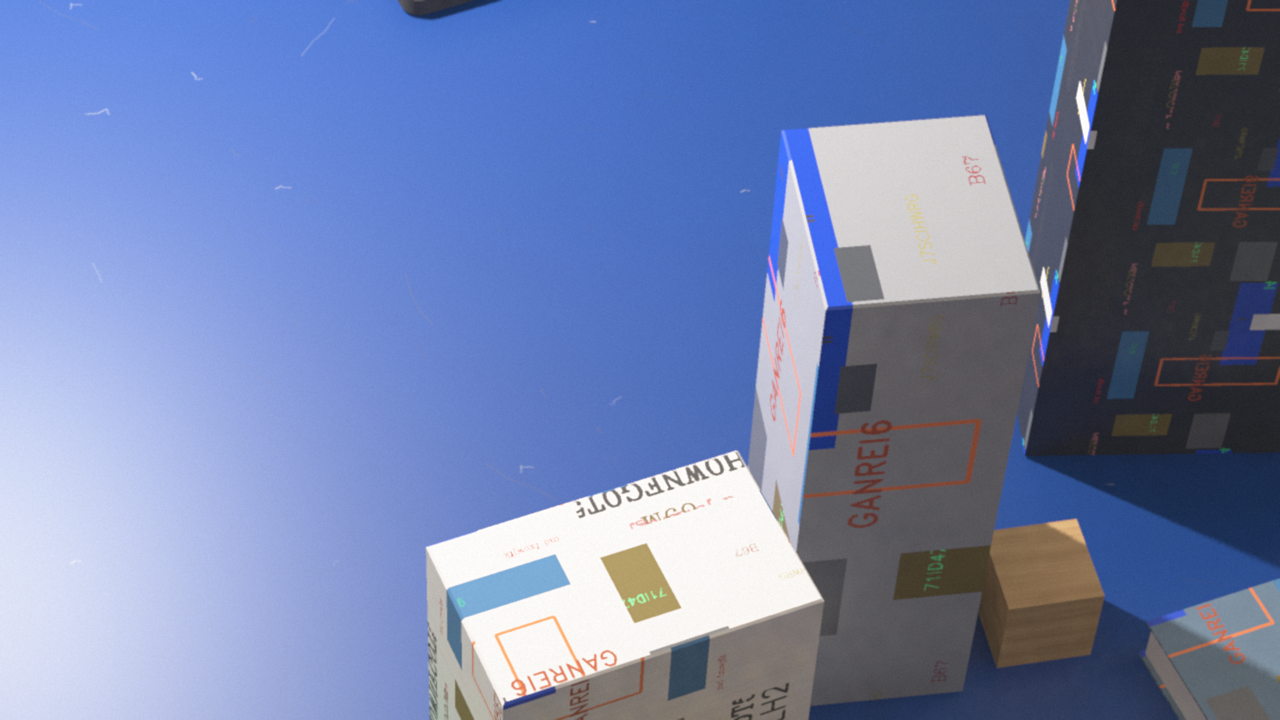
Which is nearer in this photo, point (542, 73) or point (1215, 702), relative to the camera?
point (1215, 702)

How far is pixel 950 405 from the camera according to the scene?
1004mm

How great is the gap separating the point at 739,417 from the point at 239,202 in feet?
0.742

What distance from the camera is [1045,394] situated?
3.848 feet

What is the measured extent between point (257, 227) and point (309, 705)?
0.234 metres

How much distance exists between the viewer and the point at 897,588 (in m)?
1.074

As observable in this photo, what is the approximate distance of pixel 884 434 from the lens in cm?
101.0

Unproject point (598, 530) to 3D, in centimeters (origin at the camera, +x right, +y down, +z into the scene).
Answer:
(-1.3, 5.2, 96.4)

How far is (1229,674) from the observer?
1.113 metres

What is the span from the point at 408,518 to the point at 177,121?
0.756 feet

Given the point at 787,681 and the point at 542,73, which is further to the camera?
the point at 542,73

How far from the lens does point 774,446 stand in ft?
3.532

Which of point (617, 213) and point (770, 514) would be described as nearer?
point (770, 514)

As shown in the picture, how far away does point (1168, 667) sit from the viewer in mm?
1124

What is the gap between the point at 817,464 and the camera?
1.017 m

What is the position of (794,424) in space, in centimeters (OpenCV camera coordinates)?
(5.0, 2.1, 103.3)

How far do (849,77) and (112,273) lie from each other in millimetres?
321
